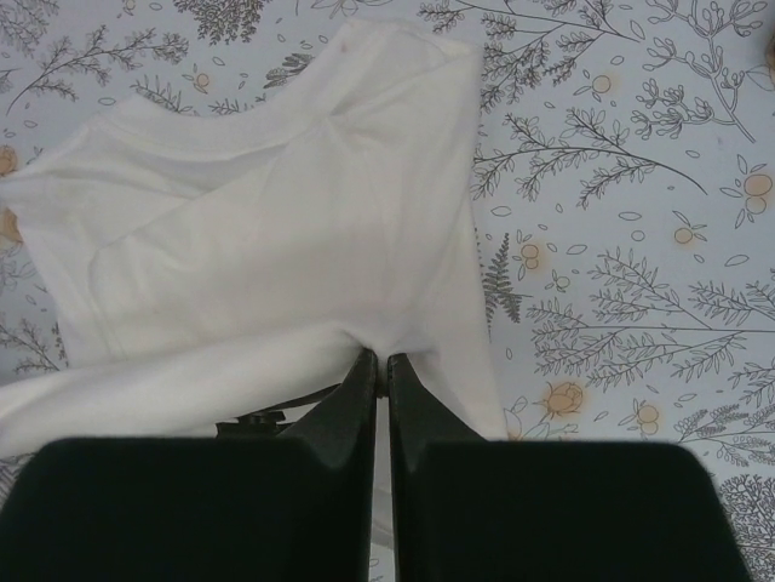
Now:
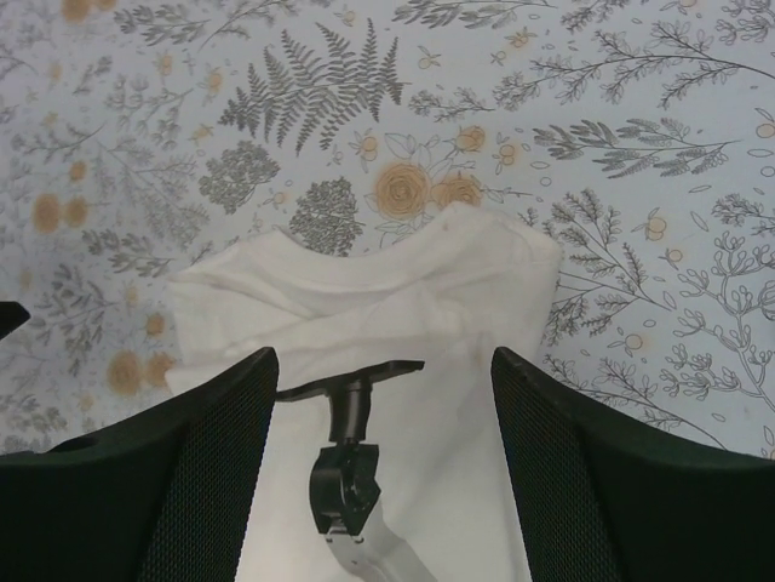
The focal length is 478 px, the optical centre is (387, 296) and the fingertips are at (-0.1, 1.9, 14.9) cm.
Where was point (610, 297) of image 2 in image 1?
[573, 36]
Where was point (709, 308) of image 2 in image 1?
[679, 33]
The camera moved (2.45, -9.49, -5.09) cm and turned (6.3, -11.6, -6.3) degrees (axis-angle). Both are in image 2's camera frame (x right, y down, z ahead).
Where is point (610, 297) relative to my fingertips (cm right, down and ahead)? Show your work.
In image 1: (573, 36)
Lens distortion: small
With the camera's turn undone = (573, 36) rotated by (-6.3, 11.6, 6.3) degrees = (709, 104)
Disparity in y = 104 − 297 = -193 px
Pixels from centre = 104 − 296 = -192 px
Depth = (focal length × move down − pixels from centre × move ahead) / disparity = (478 × (-9.49) − (-192) × (-5.09)) / (-193) = (-4536.22 − 977.28) / (-193) = -5513.5 / (-193) = 28.6 cm
Right of the camera ≈ 13.5 cm
Down from the camera ≈ 0.1 cm
From the fingertips = (right, down, depth) − fingertips = (13.5, 0.1, 28.6) − (-0.1, 1.9, 14.9) = (13.6, -1.8, 13.7) cm
Between the fingers? no
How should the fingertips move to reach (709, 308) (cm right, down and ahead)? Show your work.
In image 1: (679, 33)
Lens distortion: small
With the camera's turn undone = (679, 33) rotated by (-6.3, 11.6, 6.3) degrees = (840, 103)
Disparity in y = 103 − 308 = -205 px
Pixels from centre = 103 − 296 = -193 px
Depth = (focal length × move down − pixels from centre × move ahead) / disparity = (478 × (-9.49) − (-193) × (-5.09)) / (-205) = (-4536.22 − 982.37) / (-205) = -5518.59 / (-205) = 26.9 cm
Right of the camera ≈ 18.3 cm
Down from the camera ≈ 0.7 cm
From the fingertips = (right, down, depth) − fingertips = (18.3, 0.7, 26.9) − (-0.1, 1.9, 14.9) = (18.4, -1.2, 12.0) cm
Between the fingers? no
